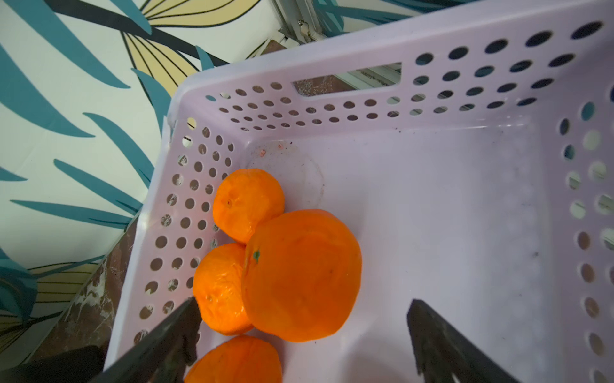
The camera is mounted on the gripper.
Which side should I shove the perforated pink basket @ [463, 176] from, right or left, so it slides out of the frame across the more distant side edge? right
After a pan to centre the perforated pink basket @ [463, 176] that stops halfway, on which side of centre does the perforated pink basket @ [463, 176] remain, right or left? right
